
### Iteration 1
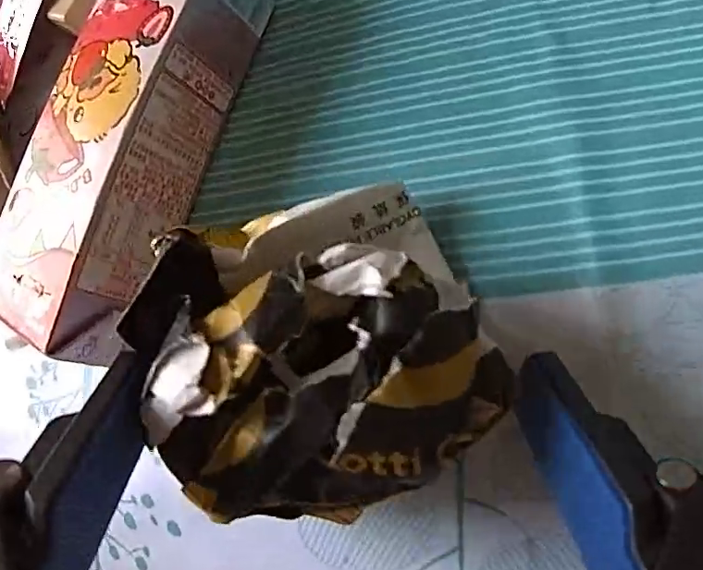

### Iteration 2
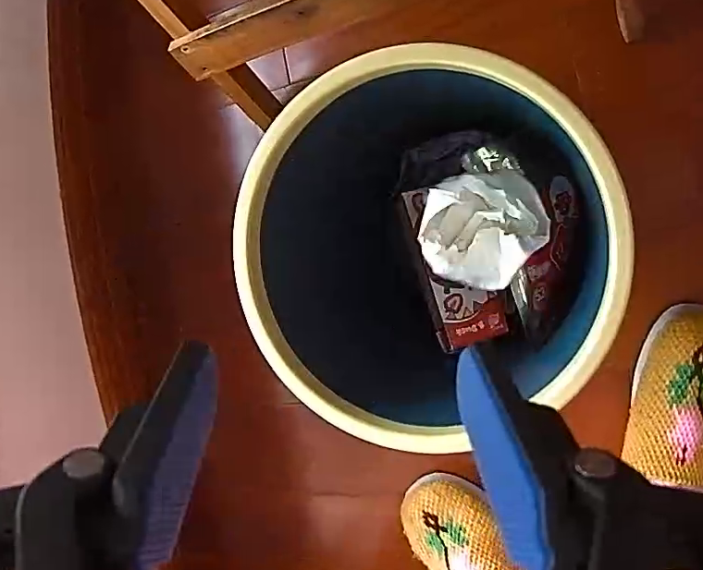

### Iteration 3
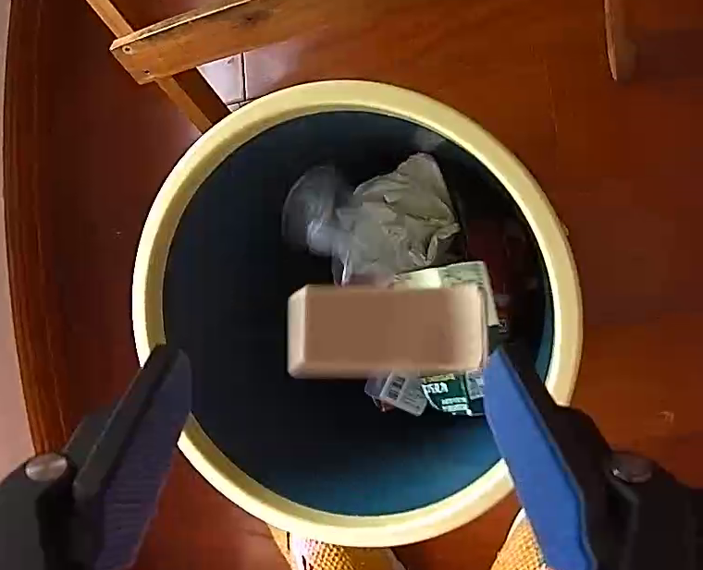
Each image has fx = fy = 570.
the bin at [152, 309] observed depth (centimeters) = 30.7
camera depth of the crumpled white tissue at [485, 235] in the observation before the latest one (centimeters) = 39.1
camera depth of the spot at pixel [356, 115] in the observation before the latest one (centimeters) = 36.3
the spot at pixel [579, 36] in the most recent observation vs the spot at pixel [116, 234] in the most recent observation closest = spot at pixel [579, 36] in the most recent observation
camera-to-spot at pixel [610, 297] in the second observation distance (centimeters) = 28.5
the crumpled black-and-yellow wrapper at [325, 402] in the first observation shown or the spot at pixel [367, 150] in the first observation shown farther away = spot at pixel [367, 150] in the first observation shown
